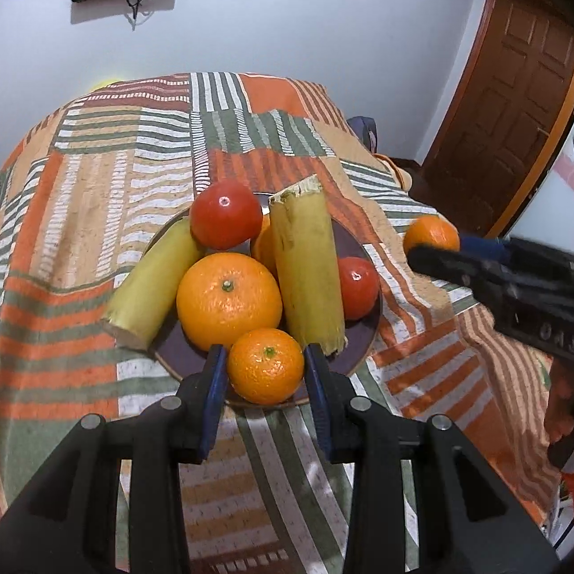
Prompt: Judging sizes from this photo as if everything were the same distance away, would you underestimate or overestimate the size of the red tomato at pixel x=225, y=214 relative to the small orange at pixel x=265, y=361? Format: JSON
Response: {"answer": "underestimate"}

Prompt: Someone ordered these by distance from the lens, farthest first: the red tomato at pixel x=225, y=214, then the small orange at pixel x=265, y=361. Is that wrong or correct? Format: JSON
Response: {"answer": "correct"}

